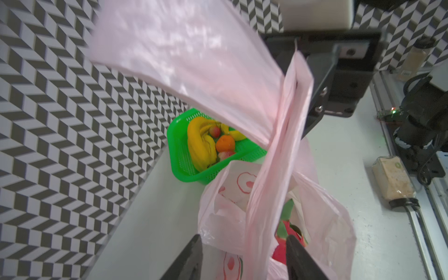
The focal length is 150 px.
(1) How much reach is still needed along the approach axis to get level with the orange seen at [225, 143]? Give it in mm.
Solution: About 376 millimeters.
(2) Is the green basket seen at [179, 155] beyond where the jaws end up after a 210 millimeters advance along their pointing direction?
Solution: Yes.
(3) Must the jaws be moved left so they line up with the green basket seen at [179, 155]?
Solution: Yes.
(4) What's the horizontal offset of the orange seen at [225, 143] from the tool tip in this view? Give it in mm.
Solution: 41 millimeters left.
